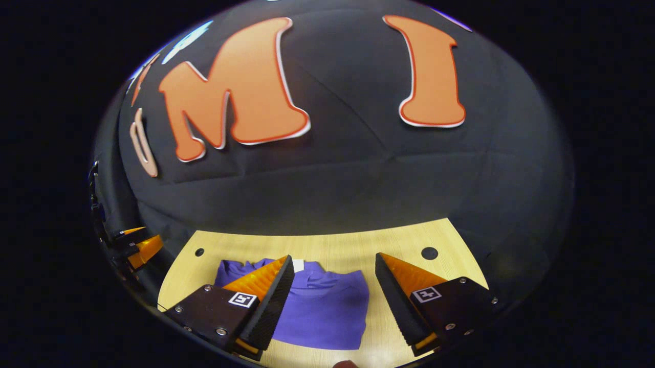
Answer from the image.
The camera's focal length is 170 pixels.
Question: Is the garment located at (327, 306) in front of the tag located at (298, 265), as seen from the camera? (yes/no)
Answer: Yes

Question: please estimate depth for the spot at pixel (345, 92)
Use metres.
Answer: The distance from the camera to the spot at pixel (345, 92) is 0.215 m.

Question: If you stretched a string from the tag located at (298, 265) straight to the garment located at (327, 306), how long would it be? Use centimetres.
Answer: The Euclidean distance from the tag located at (298, 265) to the garment located at (327, 306) measures 16.6 cm.

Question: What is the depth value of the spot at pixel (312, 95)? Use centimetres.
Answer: The distance between the lens and the spot at pixel (312, 95) is 21.7 cm.

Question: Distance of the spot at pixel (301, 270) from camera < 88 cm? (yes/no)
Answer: Yes

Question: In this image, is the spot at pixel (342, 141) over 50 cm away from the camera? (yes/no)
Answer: No

